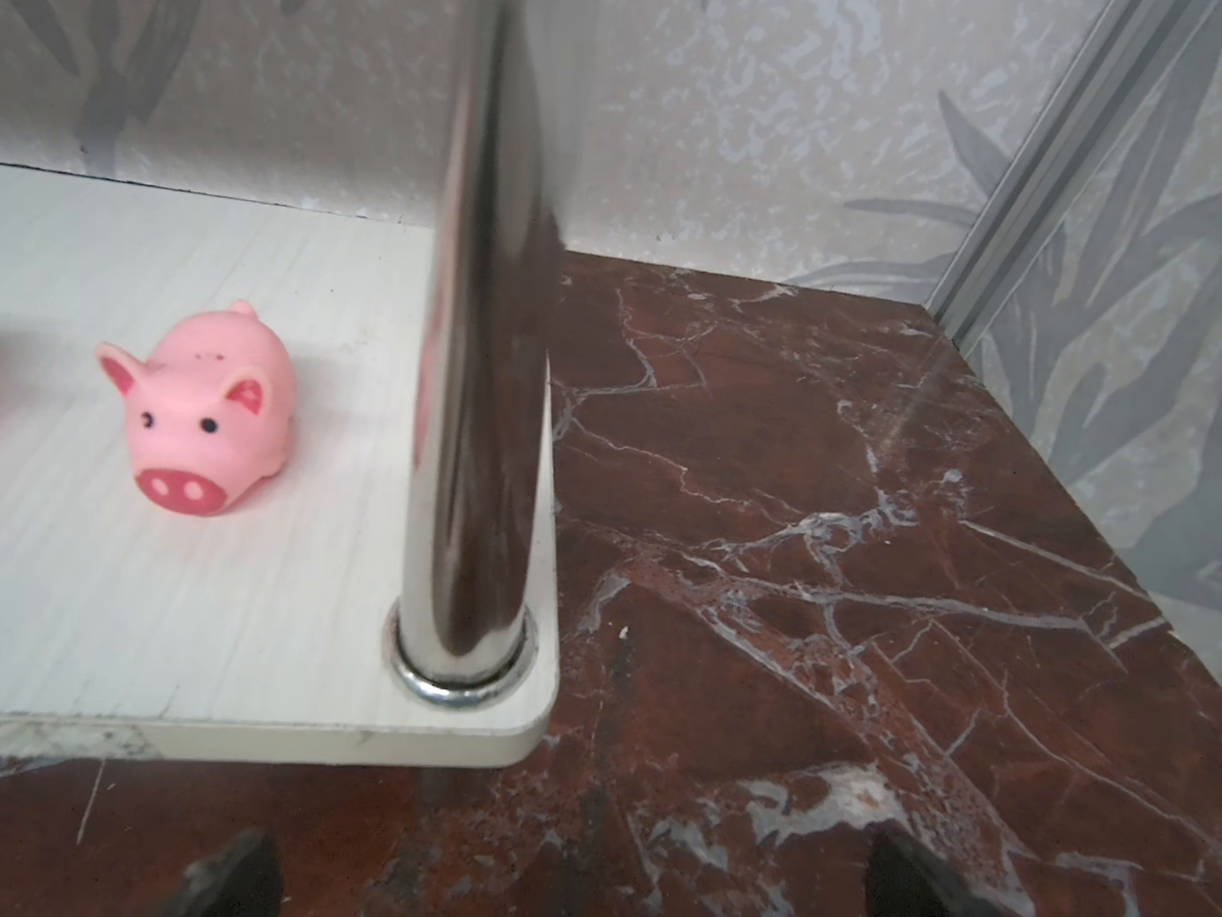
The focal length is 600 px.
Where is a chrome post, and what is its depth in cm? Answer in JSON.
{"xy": [461, 627], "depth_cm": 10.4}
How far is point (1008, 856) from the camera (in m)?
0.181
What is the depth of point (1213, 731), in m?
0.223
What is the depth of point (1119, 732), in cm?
21.7
